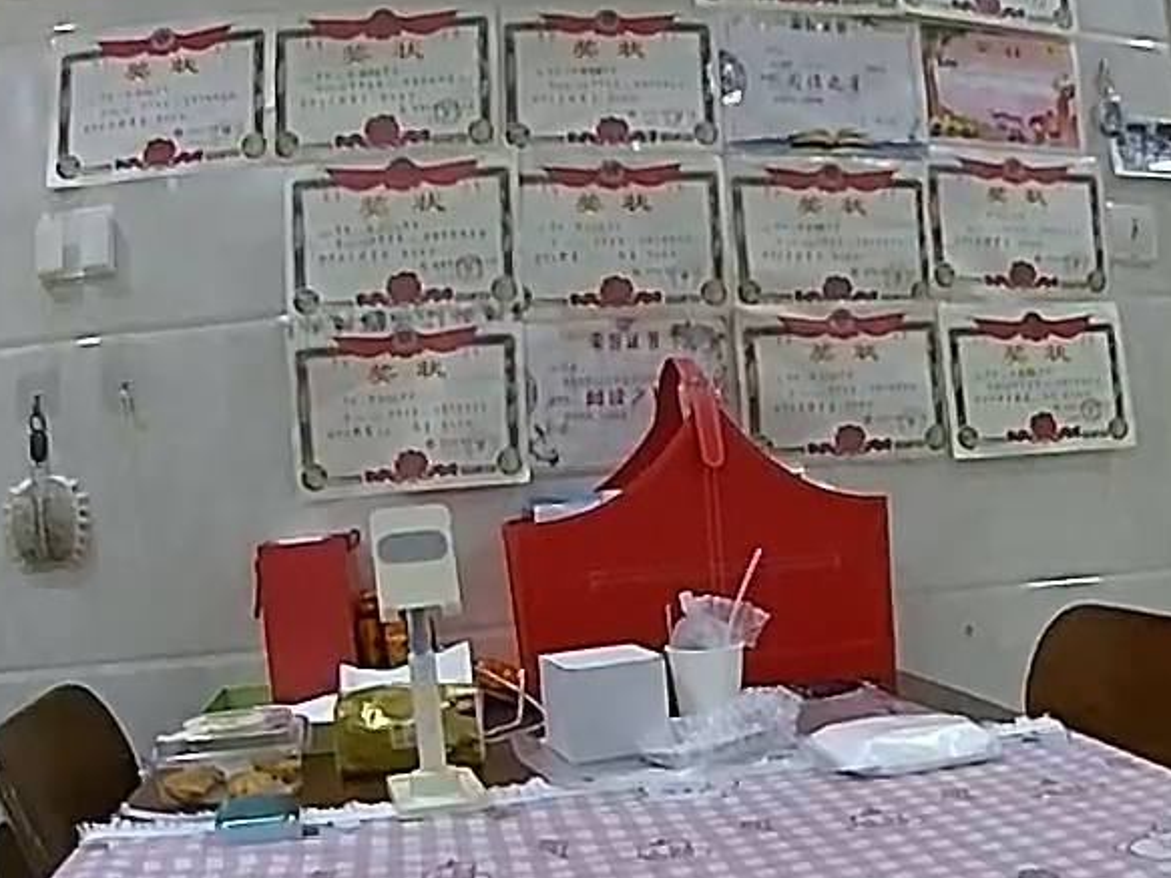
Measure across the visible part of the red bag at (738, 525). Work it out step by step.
Physical span ≈ 40.6 cm
Opposite edges: (515, 519), (889, 530)
Apparent span = √((889 − 515)² + (530 − 519)²) = 374 px
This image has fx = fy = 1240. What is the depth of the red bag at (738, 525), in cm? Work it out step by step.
Depth = focal length × physical span / apparent span = 1240 × 40.6 / 374 = 134.6 cm
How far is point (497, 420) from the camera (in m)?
1.45
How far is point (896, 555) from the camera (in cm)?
158.7
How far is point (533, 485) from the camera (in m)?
1.46
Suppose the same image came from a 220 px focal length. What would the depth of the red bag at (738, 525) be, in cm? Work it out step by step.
Depth = focal length × physical span / apparent span = 220 × 40.6 / 374 = 23.9 cm
